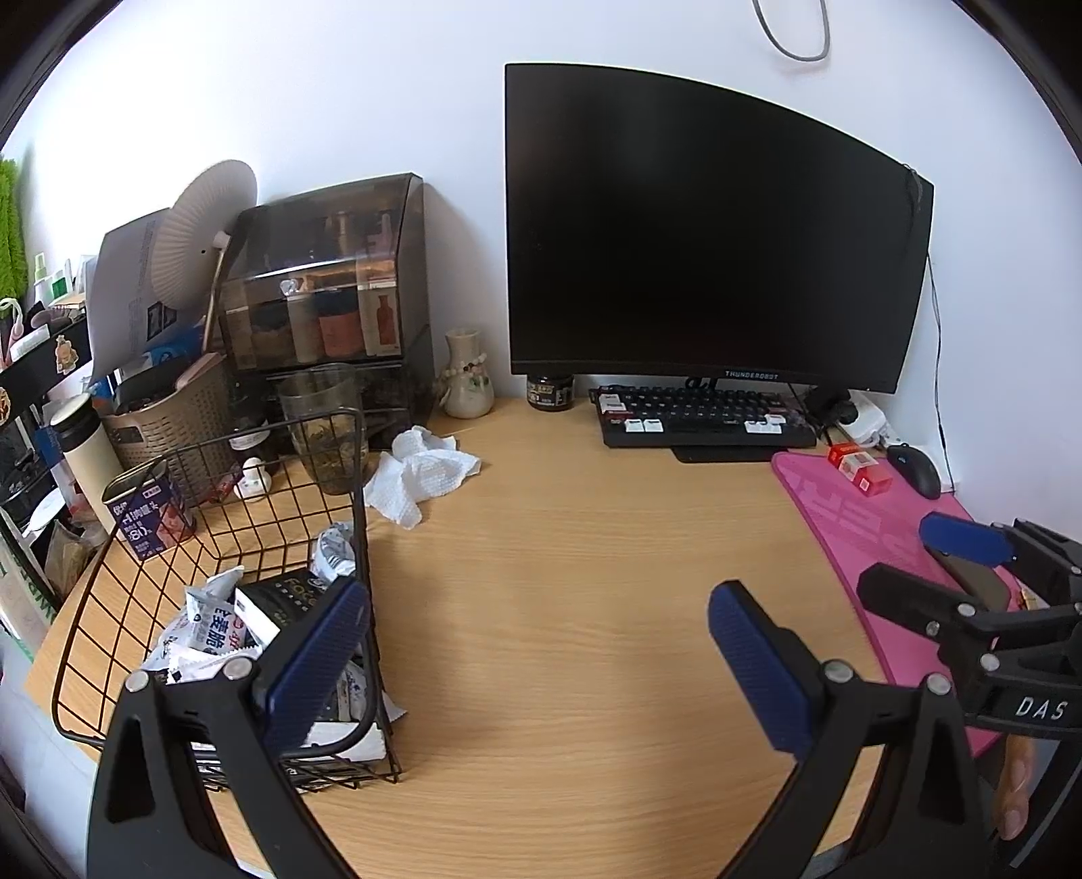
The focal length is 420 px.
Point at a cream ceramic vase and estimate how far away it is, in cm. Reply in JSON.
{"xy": [467, 389], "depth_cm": 52.5}
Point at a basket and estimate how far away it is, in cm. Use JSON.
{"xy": [193, 416], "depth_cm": 34.9}
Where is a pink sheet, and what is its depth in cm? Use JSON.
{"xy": [858, 532], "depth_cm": 34.5}
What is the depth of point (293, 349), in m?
0.405
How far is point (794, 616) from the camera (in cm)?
27.6
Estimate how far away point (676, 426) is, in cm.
48.6
